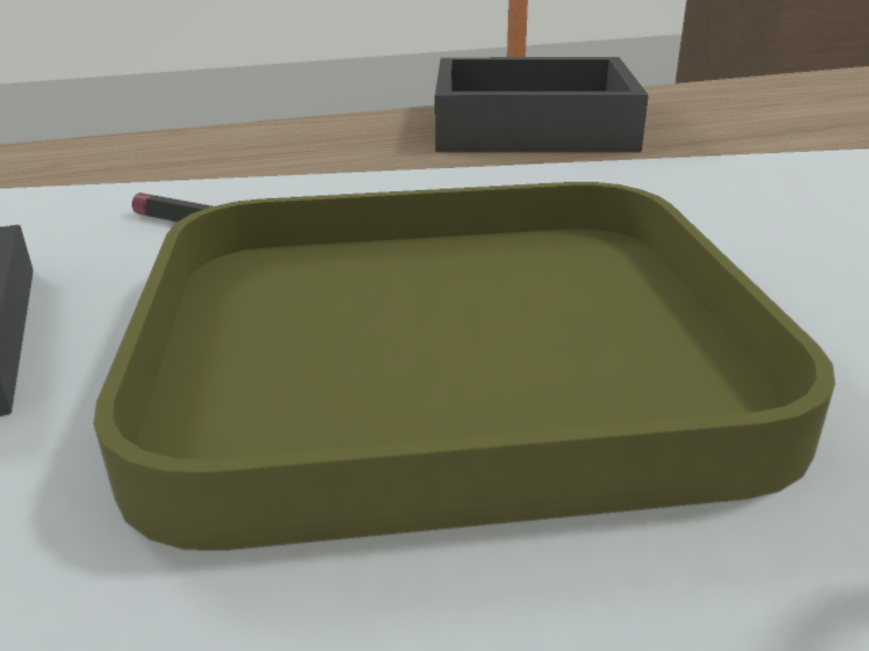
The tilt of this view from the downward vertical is 60 degrees.
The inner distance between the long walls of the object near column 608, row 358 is 16.9cm.
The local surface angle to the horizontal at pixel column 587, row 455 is 90 degrees.
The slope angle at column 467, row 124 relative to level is 90 degrees.
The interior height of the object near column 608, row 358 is 2.1cm.
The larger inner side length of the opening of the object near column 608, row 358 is 19.3cm.
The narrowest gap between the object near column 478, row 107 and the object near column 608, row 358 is 12.3cm.
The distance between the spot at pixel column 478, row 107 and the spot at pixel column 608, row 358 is 24.2cm.
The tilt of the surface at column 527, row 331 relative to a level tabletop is 0 degrees.
